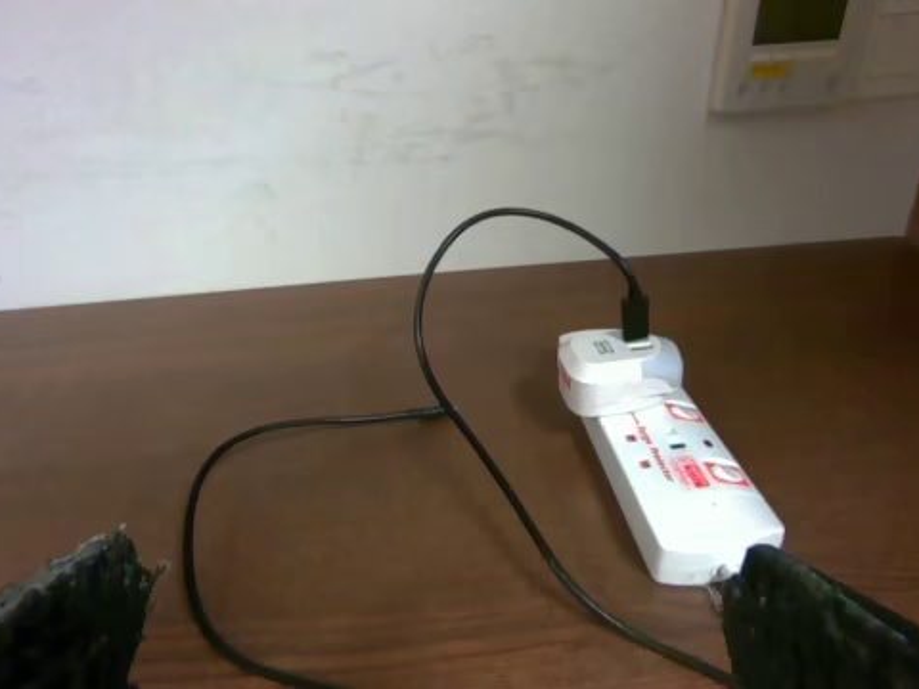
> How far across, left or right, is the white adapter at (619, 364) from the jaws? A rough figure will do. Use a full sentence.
The sideways correction needed to align the end effector with the white adapter at (619, 364) is 4 in to the right.
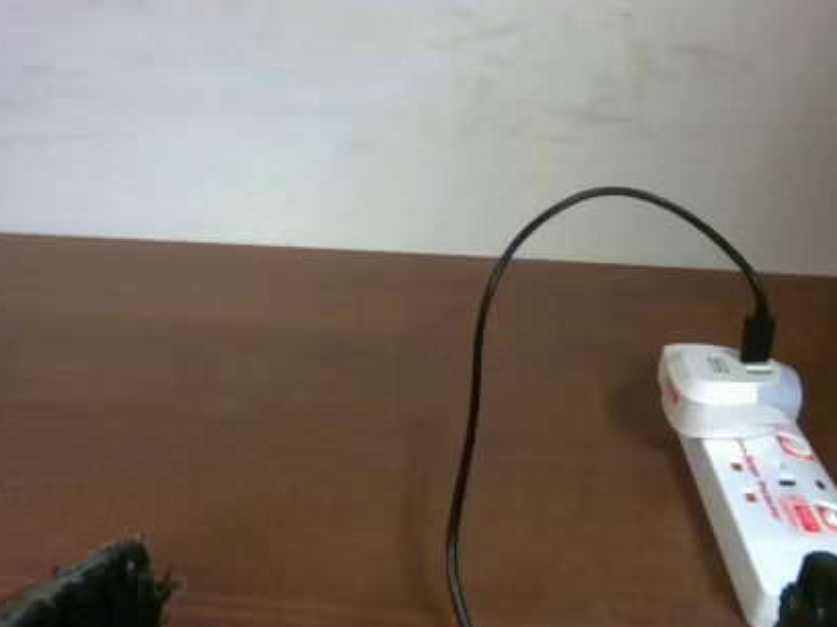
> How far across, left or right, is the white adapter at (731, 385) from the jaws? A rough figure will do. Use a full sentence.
The sideways correction needed to align the end effector with the white adapter at (731, 385) is 5 in to the right.
